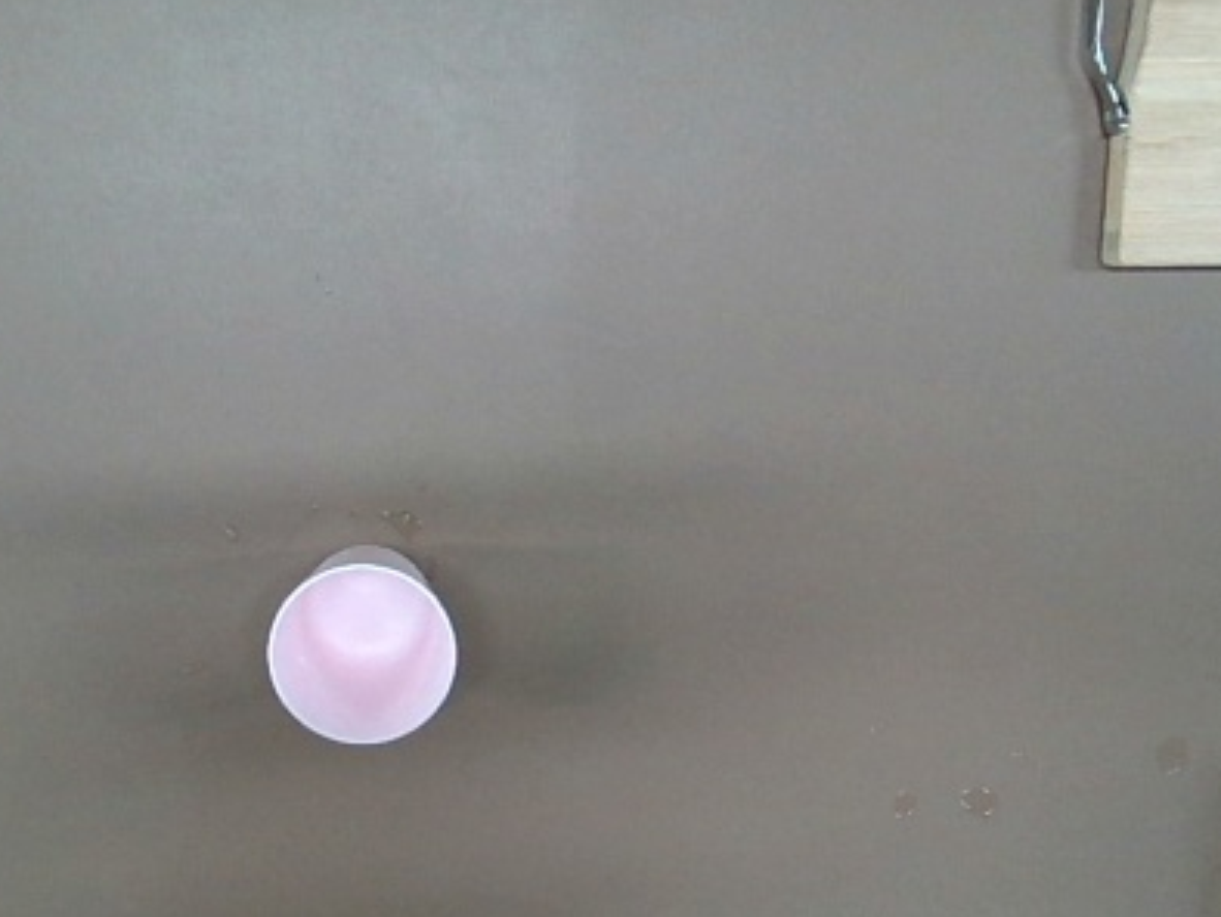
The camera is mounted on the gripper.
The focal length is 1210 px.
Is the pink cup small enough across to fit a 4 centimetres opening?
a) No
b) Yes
a) No
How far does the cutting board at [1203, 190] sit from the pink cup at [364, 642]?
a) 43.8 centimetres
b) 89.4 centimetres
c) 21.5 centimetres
a) 43.8 centimetres
